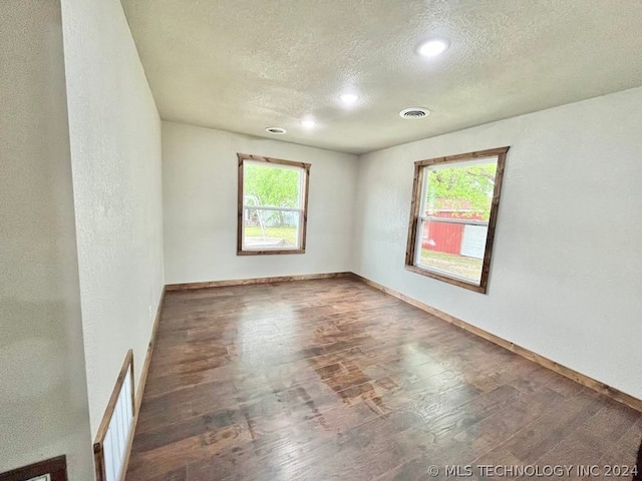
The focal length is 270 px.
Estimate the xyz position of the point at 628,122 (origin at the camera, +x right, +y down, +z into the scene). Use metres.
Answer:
(2.41, -0.92, 2.08)

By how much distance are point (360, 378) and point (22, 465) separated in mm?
1924

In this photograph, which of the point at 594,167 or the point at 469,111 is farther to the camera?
the point at 469,111

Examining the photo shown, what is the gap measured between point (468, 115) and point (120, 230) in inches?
129

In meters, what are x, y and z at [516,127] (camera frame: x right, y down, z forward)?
(2.04, -1.18, 2.78)

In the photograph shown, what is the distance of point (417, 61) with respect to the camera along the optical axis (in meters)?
1.85

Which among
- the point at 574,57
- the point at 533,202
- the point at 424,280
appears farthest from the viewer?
the point at 424,280

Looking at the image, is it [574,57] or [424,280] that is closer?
[574,57]

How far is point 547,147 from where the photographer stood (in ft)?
8.35

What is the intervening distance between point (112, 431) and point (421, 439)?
1635 mm

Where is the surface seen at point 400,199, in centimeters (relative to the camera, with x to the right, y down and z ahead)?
(129, -66, 430)

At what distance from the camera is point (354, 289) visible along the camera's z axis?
471 centimetres

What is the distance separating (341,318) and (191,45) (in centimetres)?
304

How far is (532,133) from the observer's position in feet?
8.70

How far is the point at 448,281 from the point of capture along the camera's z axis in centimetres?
348

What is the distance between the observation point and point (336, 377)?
7.22 ft

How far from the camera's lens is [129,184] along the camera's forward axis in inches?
66.1

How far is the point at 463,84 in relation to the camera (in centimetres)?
216

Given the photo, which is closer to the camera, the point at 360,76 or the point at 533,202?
the point at 360,76

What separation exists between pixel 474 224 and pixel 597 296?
129 centimetres

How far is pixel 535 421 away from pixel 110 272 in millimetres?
2736

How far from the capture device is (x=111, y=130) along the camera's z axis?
126cm

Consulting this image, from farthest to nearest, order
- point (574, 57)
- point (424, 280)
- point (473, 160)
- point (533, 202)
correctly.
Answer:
1. point (424, 280)
2. point (473, 160)
3. point (533, 202)
4. point (574, 57)
